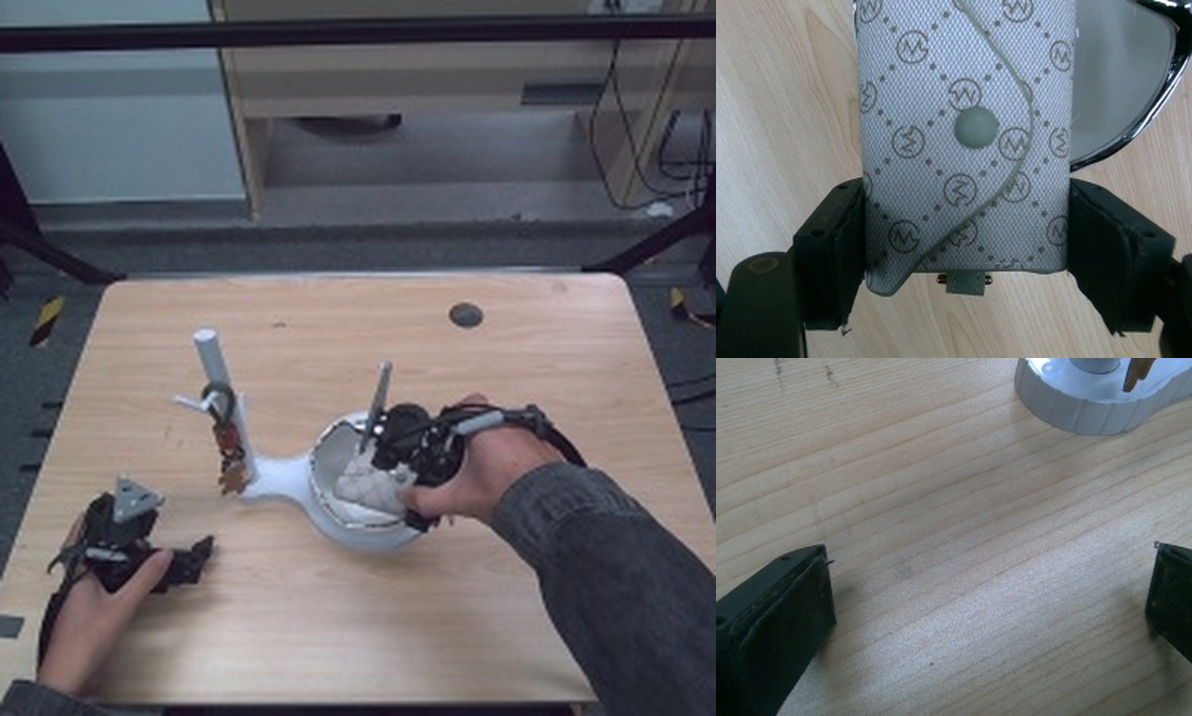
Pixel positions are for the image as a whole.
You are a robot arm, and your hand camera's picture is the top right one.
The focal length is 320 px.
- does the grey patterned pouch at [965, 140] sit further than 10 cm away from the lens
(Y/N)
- N.
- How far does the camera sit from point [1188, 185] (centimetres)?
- About 25 cm from the camera.
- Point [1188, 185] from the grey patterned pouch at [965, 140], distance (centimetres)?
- approx 24 cm
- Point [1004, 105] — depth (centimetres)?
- Roughly 8 cm from the viewpoint.
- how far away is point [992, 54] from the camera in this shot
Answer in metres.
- 0.08 m, roughly.
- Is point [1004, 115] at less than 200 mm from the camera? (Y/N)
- Y.
